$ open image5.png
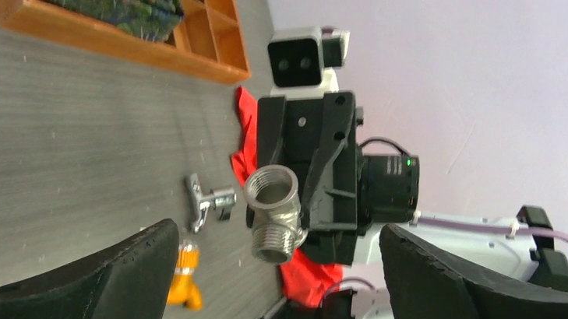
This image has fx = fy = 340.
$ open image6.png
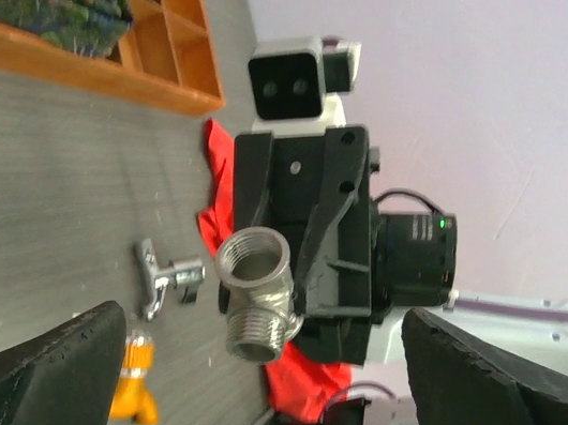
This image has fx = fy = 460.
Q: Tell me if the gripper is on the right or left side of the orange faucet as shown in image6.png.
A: right
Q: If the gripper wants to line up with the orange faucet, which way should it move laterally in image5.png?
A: left
